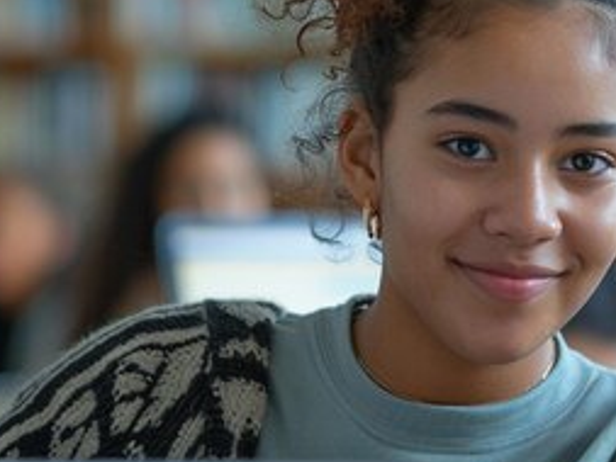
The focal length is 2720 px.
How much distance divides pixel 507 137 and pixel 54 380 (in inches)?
13.8

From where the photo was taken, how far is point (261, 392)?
1.71 m

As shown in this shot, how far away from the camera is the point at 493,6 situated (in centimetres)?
160

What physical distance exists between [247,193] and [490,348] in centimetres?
301

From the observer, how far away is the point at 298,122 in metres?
1.90

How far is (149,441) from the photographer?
1.70 meters

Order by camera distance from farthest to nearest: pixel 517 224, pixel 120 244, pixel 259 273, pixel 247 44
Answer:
pixel 247 44 → pixel 120 244 → pixel 259 273 → pixel 517 224

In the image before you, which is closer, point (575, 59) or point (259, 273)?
point (575, 59)

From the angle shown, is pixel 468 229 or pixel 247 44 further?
pixel 247 44

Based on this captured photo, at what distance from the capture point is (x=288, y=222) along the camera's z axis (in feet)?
11.1

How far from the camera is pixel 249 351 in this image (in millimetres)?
1722

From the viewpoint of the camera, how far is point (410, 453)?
165 cm

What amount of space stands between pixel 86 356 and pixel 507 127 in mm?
334

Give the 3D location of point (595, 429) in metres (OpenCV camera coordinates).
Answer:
(0.18, 0.12, 1.66)

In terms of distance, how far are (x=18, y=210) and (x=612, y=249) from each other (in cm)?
500

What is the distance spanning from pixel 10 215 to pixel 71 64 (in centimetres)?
89

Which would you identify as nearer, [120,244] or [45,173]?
[120,244]

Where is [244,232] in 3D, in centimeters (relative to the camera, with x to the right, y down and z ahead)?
(-7, 0, 316)

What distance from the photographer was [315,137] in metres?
1.79

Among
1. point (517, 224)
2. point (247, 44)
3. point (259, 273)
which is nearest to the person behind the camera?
point (517, 224)

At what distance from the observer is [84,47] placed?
7.25 metres

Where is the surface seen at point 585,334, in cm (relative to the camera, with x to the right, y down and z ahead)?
(33, 12, 328)

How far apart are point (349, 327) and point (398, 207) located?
133 mm
